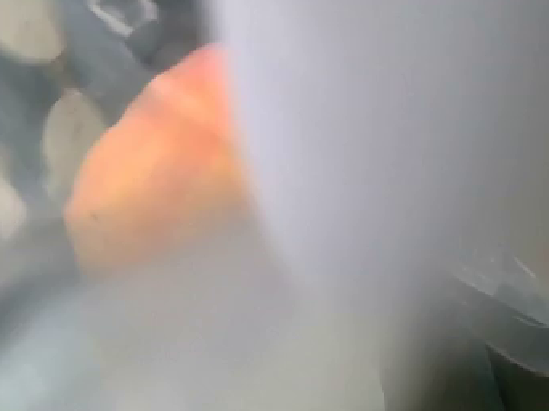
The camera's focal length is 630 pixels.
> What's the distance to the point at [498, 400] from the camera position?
76 millimetres
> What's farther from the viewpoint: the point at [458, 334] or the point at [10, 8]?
The point at [10, 8]
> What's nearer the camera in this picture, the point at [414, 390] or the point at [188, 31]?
The point at [414, 390]
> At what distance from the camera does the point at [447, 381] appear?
94 millimetres
